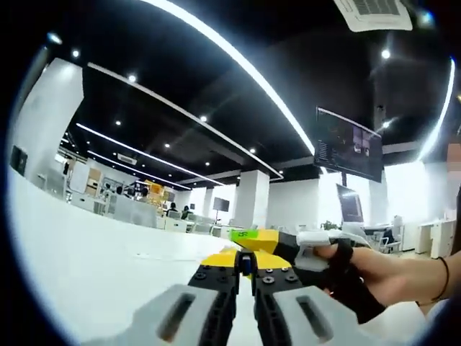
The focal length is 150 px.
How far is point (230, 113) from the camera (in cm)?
285.9
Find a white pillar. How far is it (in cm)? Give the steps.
Position in the image: (253, 187)
Endpoints: (238, 197), (267, 200)
Size in pixels = sqrt((267 - 238)^2 + (200 - 197)^2) = 29 px
Real size: about 92.7 cm
Depth = focal length * real size / size in pixels = 150 * 92.7 / 29 = 479.5 cm
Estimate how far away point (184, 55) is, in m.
1.60
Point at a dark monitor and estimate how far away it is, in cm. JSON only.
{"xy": [348, 148], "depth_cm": 73.9}
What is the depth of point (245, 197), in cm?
462.4
